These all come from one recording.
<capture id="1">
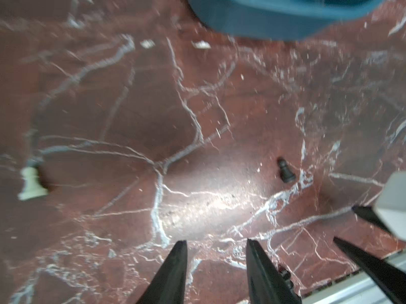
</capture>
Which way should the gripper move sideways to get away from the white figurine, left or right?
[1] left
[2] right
[2]
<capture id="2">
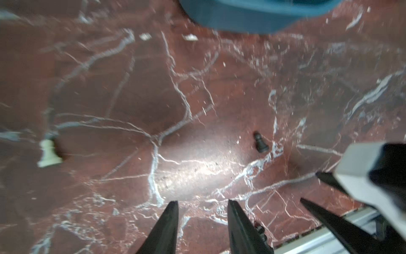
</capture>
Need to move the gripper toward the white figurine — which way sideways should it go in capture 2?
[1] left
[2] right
[1]
